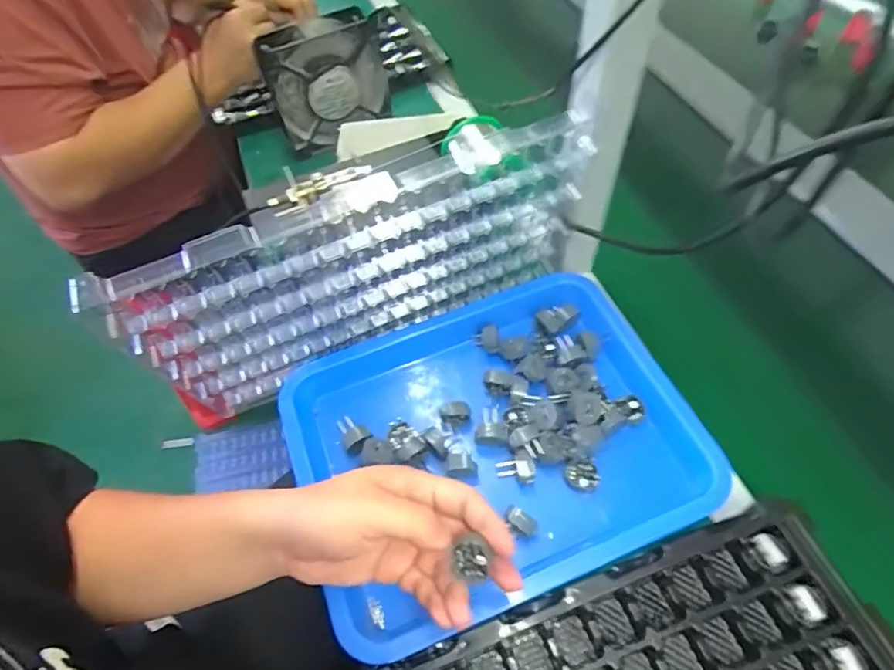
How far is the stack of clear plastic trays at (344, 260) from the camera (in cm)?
44.1
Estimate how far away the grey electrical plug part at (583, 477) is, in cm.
45.4
